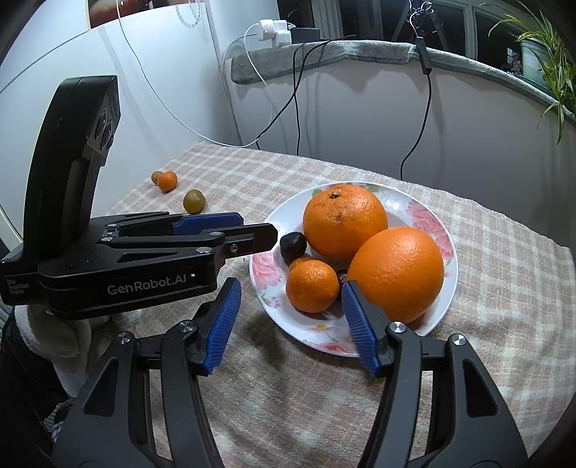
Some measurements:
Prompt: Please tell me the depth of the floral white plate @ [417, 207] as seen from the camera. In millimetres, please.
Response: 194 mm

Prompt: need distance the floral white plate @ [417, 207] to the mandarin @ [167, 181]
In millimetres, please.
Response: 374 mm

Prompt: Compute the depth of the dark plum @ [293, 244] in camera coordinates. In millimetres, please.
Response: 182 mm

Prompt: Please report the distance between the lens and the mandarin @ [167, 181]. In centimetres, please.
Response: 33.8 cm

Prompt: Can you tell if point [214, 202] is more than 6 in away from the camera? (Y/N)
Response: Y

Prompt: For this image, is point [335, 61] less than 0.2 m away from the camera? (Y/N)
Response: N

